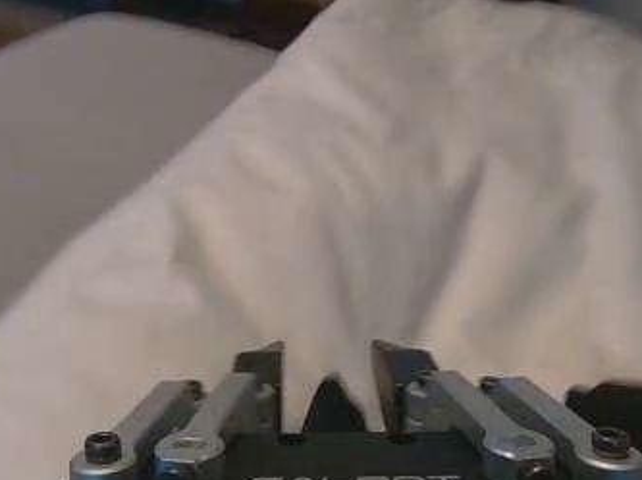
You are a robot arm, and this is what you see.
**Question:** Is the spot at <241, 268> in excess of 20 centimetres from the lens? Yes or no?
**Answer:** yes

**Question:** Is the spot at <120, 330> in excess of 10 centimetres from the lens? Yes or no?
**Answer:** yes

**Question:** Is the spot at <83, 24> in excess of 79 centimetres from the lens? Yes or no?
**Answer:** yes

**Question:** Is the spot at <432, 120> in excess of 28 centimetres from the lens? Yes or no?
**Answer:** yes

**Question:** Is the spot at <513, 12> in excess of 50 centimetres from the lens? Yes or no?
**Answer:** yes

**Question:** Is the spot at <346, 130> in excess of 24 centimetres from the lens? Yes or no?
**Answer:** yes

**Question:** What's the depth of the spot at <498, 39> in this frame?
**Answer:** Roughly 100.2 centimetres.

